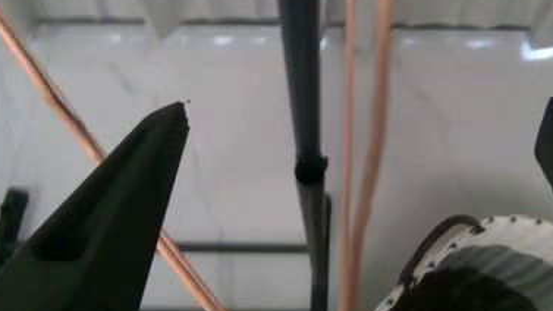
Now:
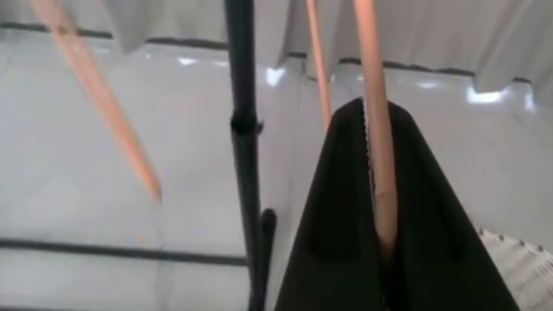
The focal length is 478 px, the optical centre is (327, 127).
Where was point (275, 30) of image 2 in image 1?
hidden
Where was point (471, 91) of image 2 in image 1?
[526, 48]
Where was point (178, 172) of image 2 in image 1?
[227, 160]
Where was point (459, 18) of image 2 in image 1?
out of view
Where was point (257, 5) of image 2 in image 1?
out of view
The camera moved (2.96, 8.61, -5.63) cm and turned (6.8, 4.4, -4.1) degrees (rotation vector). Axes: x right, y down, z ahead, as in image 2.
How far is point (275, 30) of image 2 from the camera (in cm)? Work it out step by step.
Same point in image 1: hidden, so can't triangulate
Depth by eye ≈ 130.1 cm
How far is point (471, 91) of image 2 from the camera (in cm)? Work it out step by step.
Same point in image 1: (526, 48)
Lens distortion: small
Without the rotation = (526, 48) rotated by (-6.8, -4.4, 4.1) degrees = (485, 119)
Parallax in y = 119 - 91 = 28 px
Pixels from centre = 119 - 127 = -8 px
Depth = (focal length × move down - pixels from centre × move ahead) / parallax = (478 × 8.61 - (-8) × (-5.63)) / 28 = (4115.58 - 45.04) / 28 = 4070.54 / 28 = 145.4 cm
